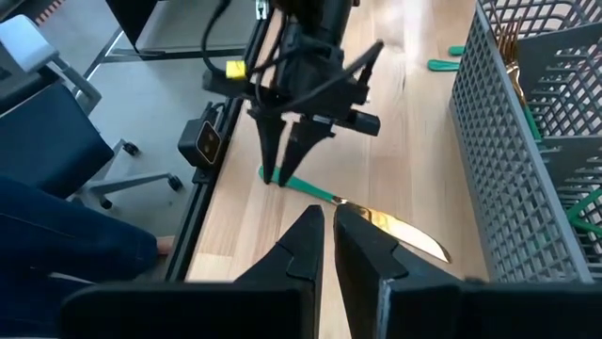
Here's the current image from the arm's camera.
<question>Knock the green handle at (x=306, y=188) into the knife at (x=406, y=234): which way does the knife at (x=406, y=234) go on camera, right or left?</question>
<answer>right</answer>
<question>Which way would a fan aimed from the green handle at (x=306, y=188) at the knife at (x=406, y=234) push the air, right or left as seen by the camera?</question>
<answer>right</answer>
